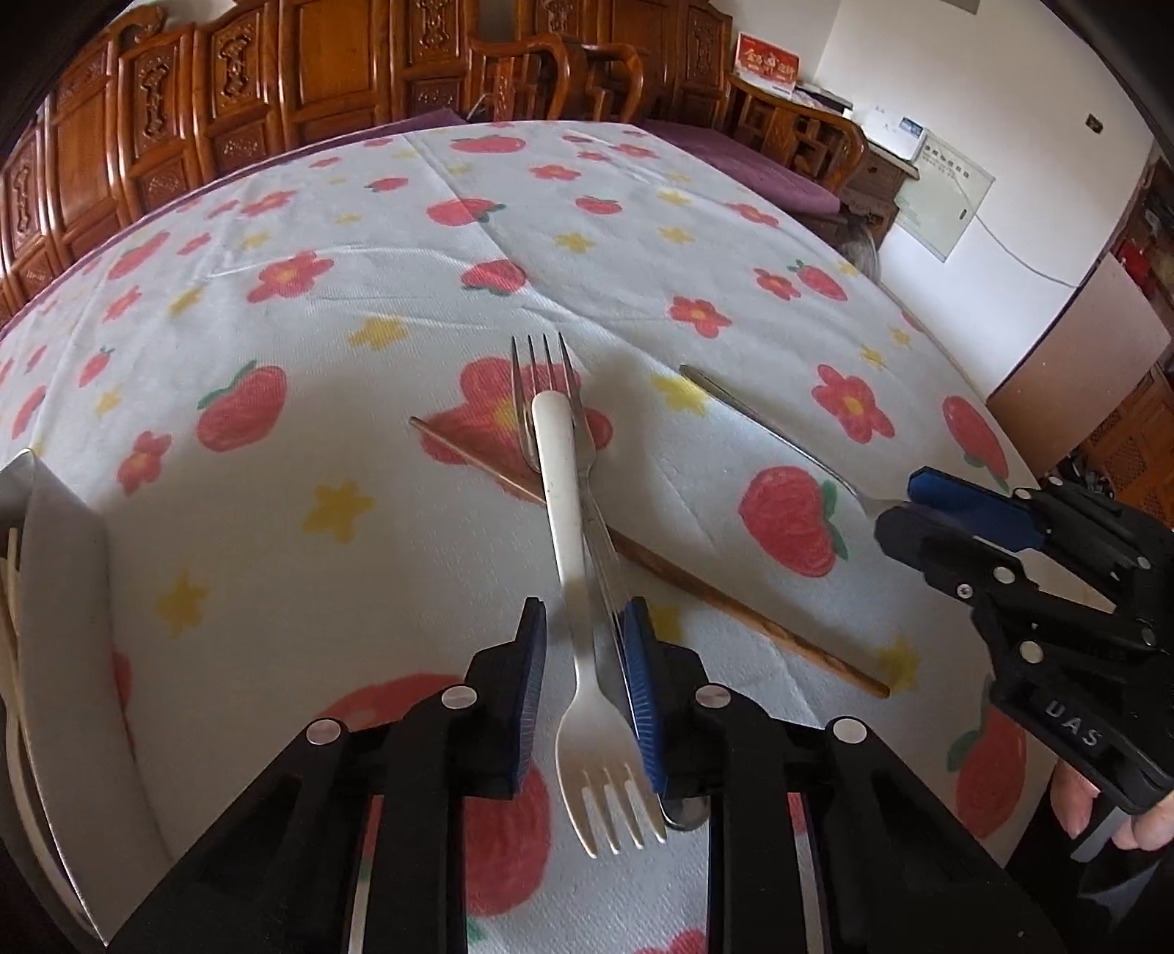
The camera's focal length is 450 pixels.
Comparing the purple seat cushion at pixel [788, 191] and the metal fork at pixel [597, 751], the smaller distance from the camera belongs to the metal fork.
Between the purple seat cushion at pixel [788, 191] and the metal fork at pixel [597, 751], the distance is 104.6 cm.
